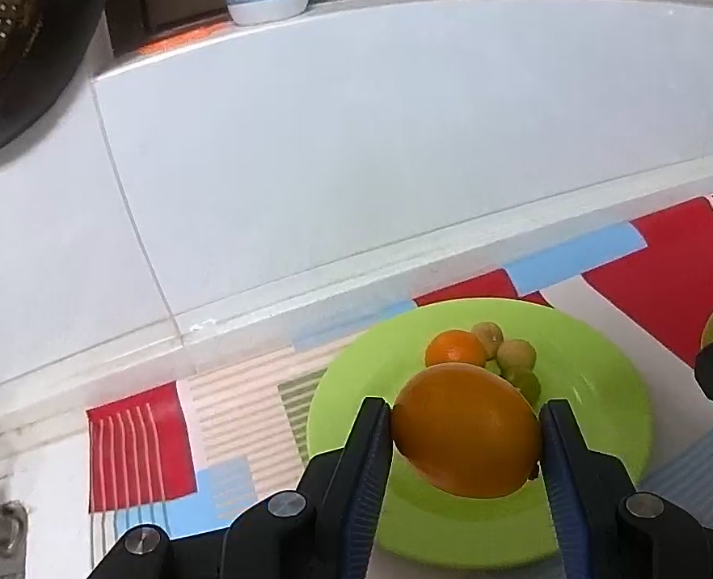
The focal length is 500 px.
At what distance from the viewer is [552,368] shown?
1.074ft

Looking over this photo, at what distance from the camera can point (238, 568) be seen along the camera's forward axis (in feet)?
0.219

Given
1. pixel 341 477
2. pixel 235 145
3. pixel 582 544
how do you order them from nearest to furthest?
1. pixel 582 544
2. pixel 341 477
3. pixel 235 145

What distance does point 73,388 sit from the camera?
357mm

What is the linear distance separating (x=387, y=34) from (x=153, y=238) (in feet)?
0.712

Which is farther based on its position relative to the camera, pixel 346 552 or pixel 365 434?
pixel 365 434

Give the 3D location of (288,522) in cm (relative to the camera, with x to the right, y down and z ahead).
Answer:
(-1.3, 3.9, 7.8)

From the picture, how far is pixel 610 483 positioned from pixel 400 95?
1.030 ft

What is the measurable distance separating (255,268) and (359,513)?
0.305m

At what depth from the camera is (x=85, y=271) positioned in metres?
0.331

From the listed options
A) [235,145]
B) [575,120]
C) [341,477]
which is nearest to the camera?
[341,477]

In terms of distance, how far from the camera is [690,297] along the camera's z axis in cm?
36.5

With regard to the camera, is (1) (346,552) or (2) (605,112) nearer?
(1) (346,552)

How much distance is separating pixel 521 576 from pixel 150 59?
37.3 centimetres

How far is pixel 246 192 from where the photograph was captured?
0.343 m

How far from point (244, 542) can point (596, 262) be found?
43.1cm

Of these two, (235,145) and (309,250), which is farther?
(309,250)

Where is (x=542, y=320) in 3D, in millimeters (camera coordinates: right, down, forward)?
(140, 24, 357)

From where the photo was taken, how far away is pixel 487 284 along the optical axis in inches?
16.28

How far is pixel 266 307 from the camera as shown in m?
0.391

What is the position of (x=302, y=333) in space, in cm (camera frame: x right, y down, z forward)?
(-4.4, 3.5, 39.7)

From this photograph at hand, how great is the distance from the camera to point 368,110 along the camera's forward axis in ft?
1.110

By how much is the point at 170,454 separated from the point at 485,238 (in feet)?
1.022
